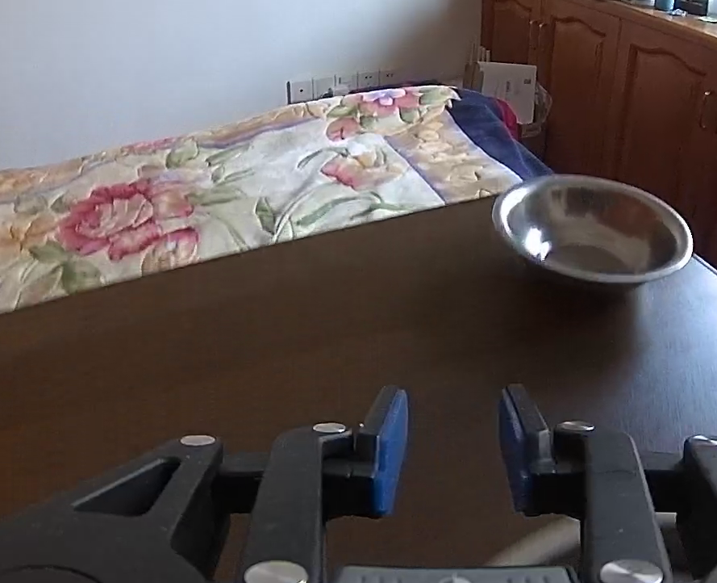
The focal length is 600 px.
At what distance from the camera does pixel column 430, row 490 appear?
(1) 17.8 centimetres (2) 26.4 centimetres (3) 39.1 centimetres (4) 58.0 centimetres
(2) 26.4 centimetres
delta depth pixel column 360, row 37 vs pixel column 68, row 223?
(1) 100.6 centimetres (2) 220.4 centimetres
(1) 100.6 centimetres
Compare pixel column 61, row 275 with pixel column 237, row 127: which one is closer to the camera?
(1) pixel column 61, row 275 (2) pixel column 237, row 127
(1) pixel column 61, row 275
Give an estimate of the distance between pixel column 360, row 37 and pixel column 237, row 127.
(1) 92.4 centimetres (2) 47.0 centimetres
(1) 92.4 centimetres
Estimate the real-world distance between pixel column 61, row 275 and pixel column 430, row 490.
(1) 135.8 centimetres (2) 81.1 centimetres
(2) 81.1 centimetres
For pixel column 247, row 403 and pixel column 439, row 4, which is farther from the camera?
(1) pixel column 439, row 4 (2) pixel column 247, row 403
(1) pixel column 439, row 4
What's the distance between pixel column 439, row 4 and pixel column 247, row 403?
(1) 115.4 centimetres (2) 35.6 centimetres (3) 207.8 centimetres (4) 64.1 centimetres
(3) 207.8 centimetres
